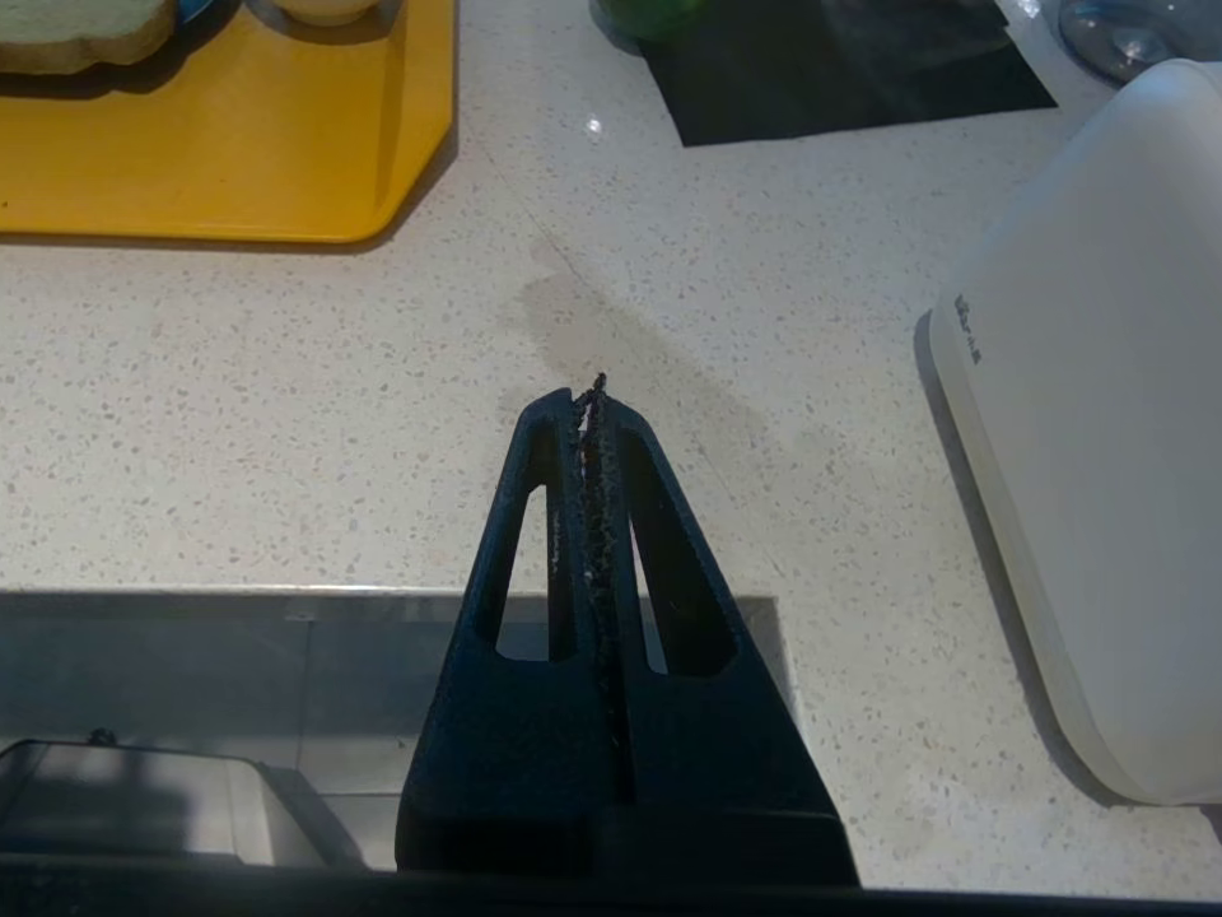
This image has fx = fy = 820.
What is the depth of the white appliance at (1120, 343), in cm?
28.6
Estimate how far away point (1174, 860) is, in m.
0.308
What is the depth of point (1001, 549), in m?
0.340
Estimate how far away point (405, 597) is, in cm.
33.1
